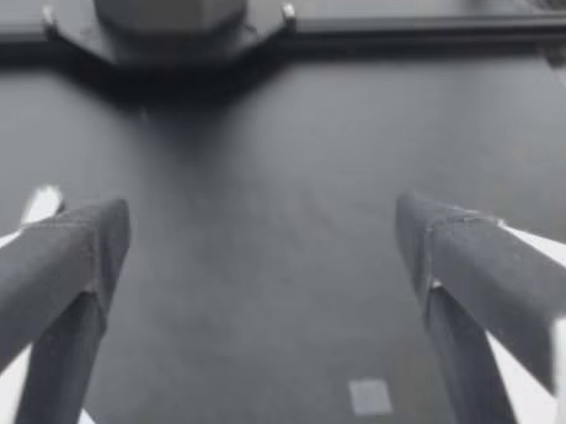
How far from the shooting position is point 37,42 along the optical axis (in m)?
0.615

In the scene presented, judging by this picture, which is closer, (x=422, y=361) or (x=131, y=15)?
(x=422, y=361)

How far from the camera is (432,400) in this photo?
0.406 metres

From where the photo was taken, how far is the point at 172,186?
51.6 cm

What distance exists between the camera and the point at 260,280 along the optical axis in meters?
0.460

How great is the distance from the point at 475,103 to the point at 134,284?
290 mm

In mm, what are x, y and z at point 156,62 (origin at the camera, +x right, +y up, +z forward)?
(-93, 111, 577)

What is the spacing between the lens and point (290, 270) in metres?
0.466

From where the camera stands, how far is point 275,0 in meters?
0.641

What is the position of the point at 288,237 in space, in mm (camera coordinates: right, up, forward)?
(3, -16, 485)

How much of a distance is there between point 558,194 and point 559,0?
0.949ft

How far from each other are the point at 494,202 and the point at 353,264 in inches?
4.29

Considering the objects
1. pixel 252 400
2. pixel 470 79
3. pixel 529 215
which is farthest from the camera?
pixel 470 79

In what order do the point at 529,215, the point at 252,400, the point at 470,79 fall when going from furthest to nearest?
the point at 470,79
the point at 529,215
the point at 252,400

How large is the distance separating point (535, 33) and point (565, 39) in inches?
1.00

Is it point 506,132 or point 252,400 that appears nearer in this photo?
point 252,400

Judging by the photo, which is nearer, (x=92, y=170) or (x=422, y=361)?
(x=422, y=361)

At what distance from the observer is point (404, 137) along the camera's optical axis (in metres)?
0.555

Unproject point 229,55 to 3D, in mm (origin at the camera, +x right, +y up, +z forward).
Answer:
(-40, 118, 588)

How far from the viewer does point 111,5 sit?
0.597m

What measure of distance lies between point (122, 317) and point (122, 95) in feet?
0.686

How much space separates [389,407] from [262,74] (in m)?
0.299

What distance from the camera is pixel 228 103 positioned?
58.0 centimetres
